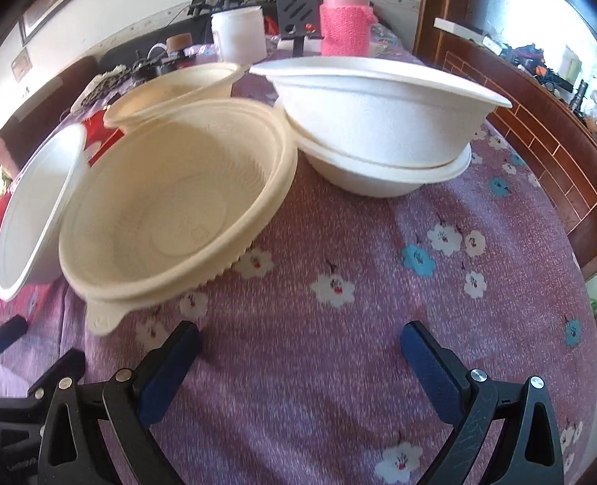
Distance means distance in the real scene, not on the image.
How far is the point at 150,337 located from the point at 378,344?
124 mm

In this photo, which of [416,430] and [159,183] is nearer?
[416,430]

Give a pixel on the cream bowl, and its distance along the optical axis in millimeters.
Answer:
[178,201], 152 millimeters

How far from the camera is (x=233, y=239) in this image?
79 millimetres

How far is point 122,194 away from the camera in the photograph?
136mm

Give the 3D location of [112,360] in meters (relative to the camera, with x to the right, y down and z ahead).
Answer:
(-0.111, 0.068, 0.100)

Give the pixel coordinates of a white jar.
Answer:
(241,33)

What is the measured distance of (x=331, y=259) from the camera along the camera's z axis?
13.6cm

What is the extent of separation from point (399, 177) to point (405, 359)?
91 millimetres

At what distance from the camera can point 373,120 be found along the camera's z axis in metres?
0.088

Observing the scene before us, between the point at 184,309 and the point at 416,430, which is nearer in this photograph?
the point at 416,430

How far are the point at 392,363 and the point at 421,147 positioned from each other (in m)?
0.105

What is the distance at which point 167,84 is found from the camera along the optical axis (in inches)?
8.29

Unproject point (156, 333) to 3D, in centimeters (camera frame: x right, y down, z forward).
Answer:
(-8.0, 5.0, 11.2)

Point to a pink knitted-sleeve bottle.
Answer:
[346,23]

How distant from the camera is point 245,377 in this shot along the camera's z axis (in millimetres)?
103

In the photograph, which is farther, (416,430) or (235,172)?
(235,172)

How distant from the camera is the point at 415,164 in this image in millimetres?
106

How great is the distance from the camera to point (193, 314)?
11.9 cm

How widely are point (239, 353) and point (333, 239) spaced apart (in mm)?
82
